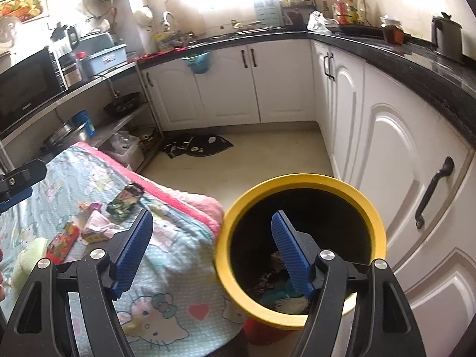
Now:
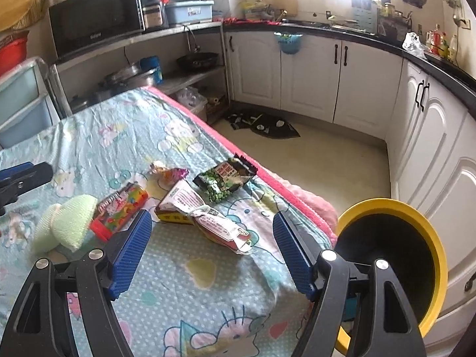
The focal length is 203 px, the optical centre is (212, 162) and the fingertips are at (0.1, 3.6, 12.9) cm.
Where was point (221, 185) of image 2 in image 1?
[123, 207]
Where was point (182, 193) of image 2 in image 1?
[94, 219]
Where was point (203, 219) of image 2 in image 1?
[108, 233]
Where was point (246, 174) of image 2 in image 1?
[137, 194]
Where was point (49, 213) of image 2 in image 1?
[19, 257]
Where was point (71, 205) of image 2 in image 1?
[31, 246]
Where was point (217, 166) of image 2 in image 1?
[119, 194]
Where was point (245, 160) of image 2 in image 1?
[137, 183]
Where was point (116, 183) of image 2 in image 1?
[60, 227]
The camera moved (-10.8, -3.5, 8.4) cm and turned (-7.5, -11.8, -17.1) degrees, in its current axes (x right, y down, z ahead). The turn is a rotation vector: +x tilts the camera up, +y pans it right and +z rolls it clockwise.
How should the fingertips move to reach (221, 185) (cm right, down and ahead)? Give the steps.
Match in image 1: (123, 207)
Lens distortion: too large to triangulate
Depth by eye ≈ 27.1 cm
Right of the camera = (x − centre x) × depth ÷ focal length = (221 − 212) × 27.1 ÷ 203 = 1.2 cm
Down from the camera = (y − centre y) × depth ÷ focal length = (185 − 162) × 27.1 ÷ 203 = 3.1 cm
Offset = (right, down, depth) − fingertips = (1.2, 3.1, 27.1) − (0.1, 3.6, 12.9) = (1.1, -0.5, 14.2) cm
Between the fingers? no
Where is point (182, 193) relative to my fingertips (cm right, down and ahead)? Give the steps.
Match in image 1: (94, 219)
Lens distortion: too large to triangulate
Depth by eye ≈ 23.6 cm
Right of the camera = (x − centre x) × depth ÷ focal length = (182 − 212) × 23.6 ÷ 203 = -3.5 cm
Down from the camera = (y − centre y) × depth ÷ focal length = (193 − 162) × 23.6 ÷ 203 = 3.6 cm
Offset = (right, down, depth) − fingertips = (-3.5, 3.6, 23.6) − (0.1, 3.6, 12.9) = (-3.6, 0.0, 10.7) cm
Between the fingers? no
